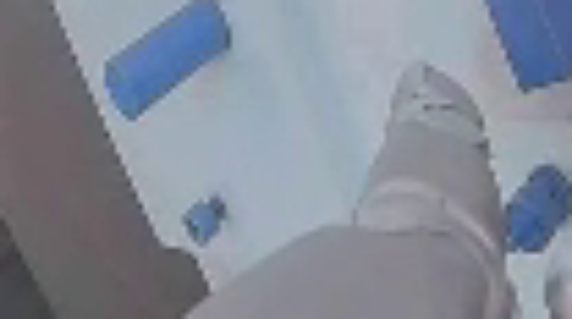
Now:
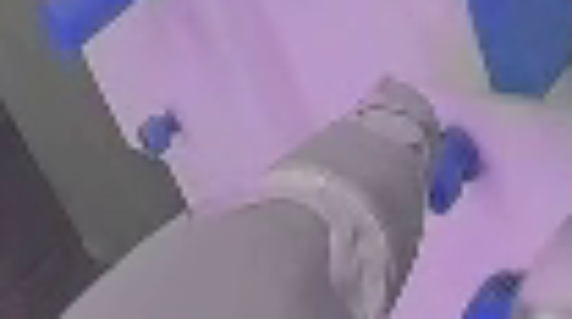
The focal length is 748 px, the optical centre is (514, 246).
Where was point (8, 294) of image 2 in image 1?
out of view
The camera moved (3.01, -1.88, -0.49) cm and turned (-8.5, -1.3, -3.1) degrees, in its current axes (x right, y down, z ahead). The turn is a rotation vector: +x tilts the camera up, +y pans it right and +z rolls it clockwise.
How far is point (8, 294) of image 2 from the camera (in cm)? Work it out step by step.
In image 1: out of view, so can't triangulate
Depth ≈ 117.9 cm
